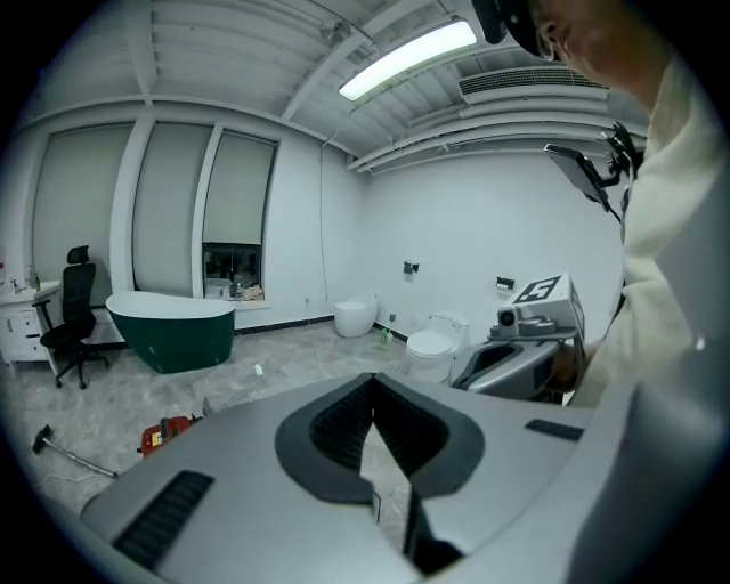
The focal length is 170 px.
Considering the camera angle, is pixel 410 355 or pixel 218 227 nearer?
pixel 410 355

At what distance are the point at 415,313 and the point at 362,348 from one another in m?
0.815

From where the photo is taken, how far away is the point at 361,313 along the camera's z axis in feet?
7.390

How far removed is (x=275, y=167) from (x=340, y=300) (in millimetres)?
2153

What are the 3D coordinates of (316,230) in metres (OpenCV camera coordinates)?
(-0.729, -0.845, 2.315)

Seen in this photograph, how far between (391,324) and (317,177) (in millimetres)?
2360

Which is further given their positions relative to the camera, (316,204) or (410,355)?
(316,204)

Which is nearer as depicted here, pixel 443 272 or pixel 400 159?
pixel 443 272

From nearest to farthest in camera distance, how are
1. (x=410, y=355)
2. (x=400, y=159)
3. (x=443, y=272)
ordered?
(x=410, y=355) → (x=443, y=272) → (x=400, y=159)

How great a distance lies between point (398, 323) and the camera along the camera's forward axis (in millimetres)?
2352

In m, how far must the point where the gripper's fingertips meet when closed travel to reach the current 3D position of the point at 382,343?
2.230

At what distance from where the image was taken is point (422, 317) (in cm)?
210.6

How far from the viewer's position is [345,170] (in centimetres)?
238.3

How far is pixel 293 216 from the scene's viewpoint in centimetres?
205.9

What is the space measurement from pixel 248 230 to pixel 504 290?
2997 mm

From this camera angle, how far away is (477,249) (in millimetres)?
1627

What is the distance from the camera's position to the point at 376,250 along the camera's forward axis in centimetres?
258.0

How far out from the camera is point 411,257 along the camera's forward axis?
2192mm

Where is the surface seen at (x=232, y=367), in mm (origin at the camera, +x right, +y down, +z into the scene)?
(-1268, 723, 1285)

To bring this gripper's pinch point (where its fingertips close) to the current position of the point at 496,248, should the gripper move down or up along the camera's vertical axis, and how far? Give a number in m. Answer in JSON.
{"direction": "up", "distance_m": 0.484}

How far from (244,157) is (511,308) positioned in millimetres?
2779

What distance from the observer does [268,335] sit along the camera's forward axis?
199.8 cm

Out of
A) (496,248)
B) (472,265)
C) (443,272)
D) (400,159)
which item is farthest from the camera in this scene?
(400,159)

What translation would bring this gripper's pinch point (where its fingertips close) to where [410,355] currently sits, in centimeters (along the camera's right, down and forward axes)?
(32.5, 46.2, 119.3)

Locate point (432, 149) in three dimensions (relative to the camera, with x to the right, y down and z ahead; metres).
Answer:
(0.840, -1.829, 1.797)

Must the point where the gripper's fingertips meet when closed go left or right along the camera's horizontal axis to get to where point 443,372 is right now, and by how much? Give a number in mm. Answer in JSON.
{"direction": "right", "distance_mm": 696}

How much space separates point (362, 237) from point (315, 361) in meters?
2.004
